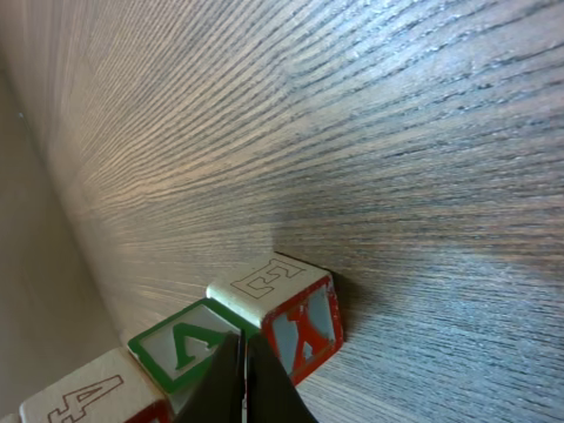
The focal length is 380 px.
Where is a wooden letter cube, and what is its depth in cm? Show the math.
Location: (276, 291)
Opposite edges: (248, 264), (335, 351)
Size in pixels = √((335 − 248)² + (351 − 264)²) = 123 px
Actual size ≈ 4.0 cm
Distance from the camera = focal length × actual size / size in pixels = 380 × 4.0 / 123 = 12.4 cm
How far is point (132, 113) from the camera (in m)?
0.210
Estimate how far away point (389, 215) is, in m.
0.094
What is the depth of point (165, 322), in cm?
11.5
